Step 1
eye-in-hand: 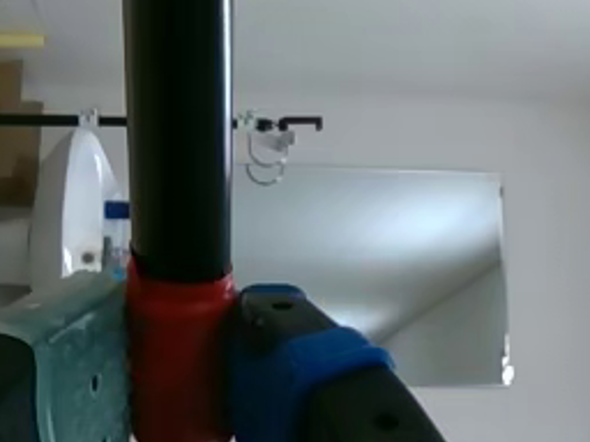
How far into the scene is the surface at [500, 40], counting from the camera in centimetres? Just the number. 235
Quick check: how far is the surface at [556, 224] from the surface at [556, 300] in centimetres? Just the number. 22
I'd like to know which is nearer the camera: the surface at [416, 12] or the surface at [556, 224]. surface at [416, 12]
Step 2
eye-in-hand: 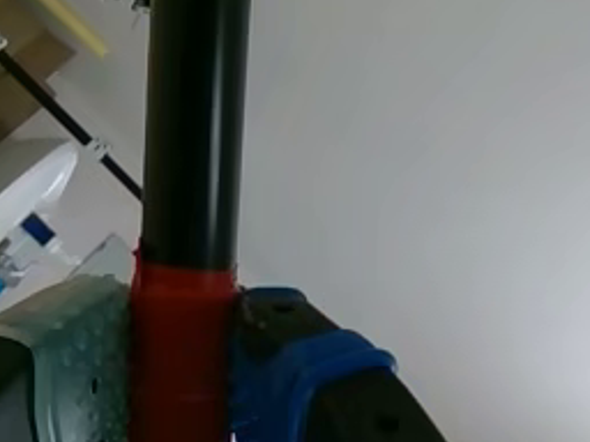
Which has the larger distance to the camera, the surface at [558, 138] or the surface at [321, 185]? surface at [321, 185]
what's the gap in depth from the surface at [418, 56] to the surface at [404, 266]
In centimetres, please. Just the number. 45
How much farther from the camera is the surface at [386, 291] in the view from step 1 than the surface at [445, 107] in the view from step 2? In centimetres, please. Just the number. 87
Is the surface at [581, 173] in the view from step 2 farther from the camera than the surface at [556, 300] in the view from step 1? no
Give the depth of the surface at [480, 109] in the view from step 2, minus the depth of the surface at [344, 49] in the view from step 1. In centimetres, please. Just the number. -72
